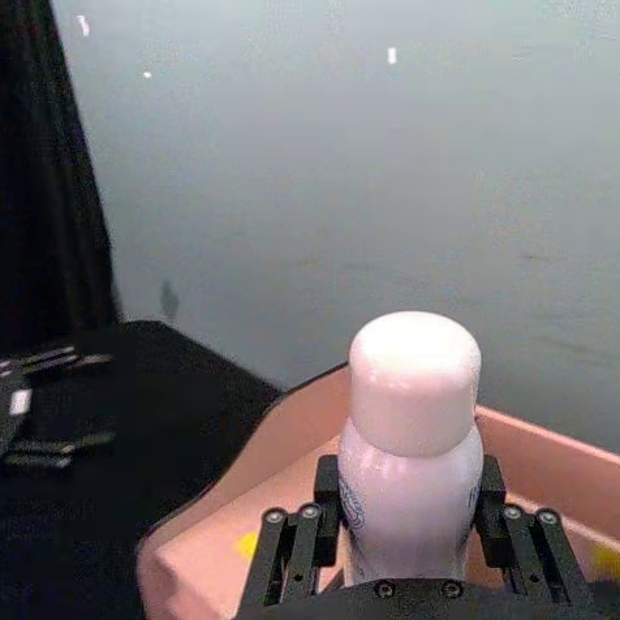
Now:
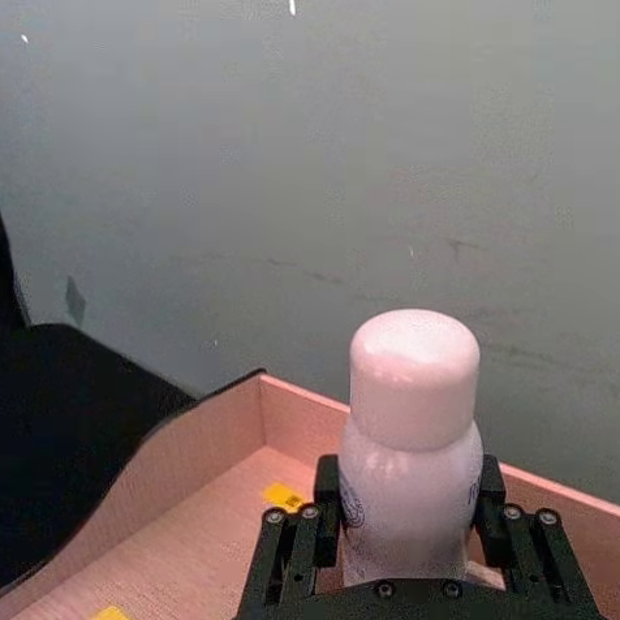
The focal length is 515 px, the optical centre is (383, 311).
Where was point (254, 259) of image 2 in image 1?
[344, 266]
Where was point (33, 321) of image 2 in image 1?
[127, 318]
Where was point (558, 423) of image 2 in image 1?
[614, 412]
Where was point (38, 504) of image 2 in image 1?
[157, 468]
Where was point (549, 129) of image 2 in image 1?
[613, 162]
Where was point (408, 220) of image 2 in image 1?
[486, 235]
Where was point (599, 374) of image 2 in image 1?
out of view
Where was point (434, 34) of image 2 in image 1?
[517, 82]
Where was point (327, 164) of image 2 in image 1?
[416, 186]
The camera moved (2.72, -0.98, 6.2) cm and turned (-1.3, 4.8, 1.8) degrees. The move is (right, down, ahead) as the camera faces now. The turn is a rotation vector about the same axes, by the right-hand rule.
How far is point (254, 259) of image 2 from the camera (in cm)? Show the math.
In image 1: (344, 266)
Lens distortion: small
Corrected for the turn = (344, 266) rotated by (1.3, -4.8, -1.8) degrees = (298, 256)
Shift in x = 298 - 254 = 44 px
Pixels from centre = 298 - 383 = -85 px
Depth = (focal length * move right - pixels from centre * move ahead) / shift = (515 * 2.72 - (-85) * 6.2) / 44 = (1400.8 - (-527)) / 44 = 1927.8 / 44 = 43.8 cm
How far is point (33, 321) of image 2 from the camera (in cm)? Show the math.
In image 1: (127, 318)
Lens distortion: small
Corrected for the turn = (127, 318) rotated by (1.3, -4.8, -1.8) degrees = (71, 315)
Shift in x = 71 - 33 = 38 px
Pixels from centre = 71 - 383 = -312 px
Depth = (focal length * move right - pixels from centre * move ahead) / shift = (515 * 2.72 - (-312) * 6.2) / 38 = (1400.8 - (-1934.4)) / 38 = 3335.2 / 38 = 87.8 cm
